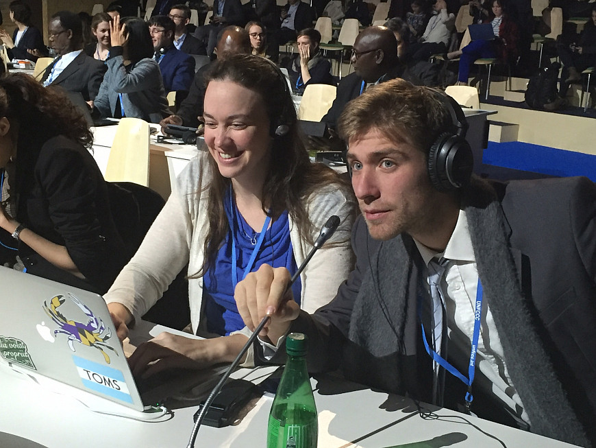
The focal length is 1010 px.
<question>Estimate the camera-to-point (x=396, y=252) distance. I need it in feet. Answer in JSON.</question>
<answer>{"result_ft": 6.0}</answer>
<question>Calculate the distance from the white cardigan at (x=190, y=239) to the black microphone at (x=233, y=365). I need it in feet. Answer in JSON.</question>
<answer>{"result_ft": 2.2}</answer>
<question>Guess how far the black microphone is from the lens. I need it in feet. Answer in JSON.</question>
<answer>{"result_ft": 5.1}</answer>
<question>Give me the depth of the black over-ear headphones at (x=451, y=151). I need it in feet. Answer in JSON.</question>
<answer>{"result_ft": 5.5}</answer>
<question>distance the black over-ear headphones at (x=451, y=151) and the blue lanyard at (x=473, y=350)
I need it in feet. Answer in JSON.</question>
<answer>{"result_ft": 1.1}</answer>
